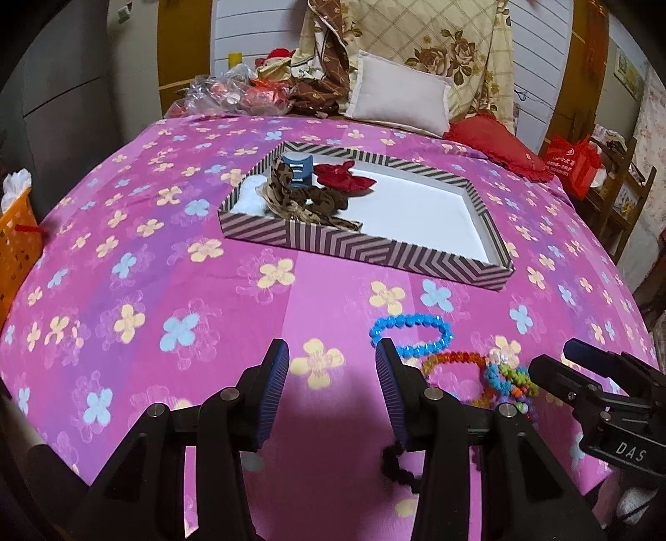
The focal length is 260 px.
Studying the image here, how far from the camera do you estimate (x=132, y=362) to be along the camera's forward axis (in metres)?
0.159

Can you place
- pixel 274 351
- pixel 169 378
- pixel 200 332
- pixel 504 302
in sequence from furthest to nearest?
1. pixel 504 302
2. pixel 200 332
3. pixel 169 378
4. pixel 274 351

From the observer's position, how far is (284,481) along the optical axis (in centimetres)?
12.5

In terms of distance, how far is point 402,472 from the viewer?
4.94 inches

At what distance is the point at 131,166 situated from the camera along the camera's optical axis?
402 millimetres

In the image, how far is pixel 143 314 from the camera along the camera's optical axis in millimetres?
190

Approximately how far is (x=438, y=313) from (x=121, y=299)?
0.318 m

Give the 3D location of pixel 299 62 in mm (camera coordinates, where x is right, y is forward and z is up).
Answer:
(-132, 725, 849)

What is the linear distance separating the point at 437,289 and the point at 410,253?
49mm

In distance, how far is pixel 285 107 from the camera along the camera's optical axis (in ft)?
2.481

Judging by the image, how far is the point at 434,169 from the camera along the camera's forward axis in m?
0.374

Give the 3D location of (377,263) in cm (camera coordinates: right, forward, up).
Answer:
(4.5, 25.6, 1.7)

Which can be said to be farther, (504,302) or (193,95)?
(193,95)

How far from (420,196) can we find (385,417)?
1.053 feet

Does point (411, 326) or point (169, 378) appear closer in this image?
point (169, 378)

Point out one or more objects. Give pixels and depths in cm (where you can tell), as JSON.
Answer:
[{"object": "blue clip", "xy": [298, 171]}, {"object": "striped tray", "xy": [366, 250], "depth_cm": 24.4}, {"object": "blue bead bracelet", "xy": [412, 331]}, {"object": "red bag", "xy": [575, 165]}]

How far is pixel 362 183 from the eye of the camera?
13.12 inches

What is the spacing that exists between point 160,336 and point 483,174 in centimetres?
68.9
